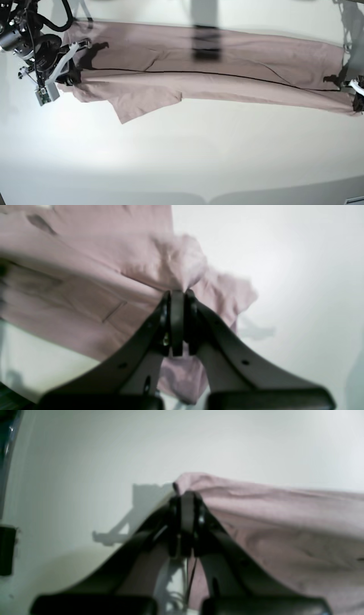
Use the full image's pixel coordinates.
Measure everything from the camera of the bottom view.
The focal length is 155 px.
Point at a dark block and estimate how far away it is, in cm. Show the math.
Location: (7, 549)
Edges: (8, 526), (8, 575)
Span in the image = 575 − 526 = 49 px
Actual span ≈ 7.8 cm
Depth = focal length × actual span / span in the image = 155 × 7.8 / 49 = 24.7 cm
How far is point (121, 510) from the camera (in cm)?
24.4
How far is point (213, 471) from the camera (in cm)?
23.3
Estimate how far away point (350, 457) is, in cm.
21.0
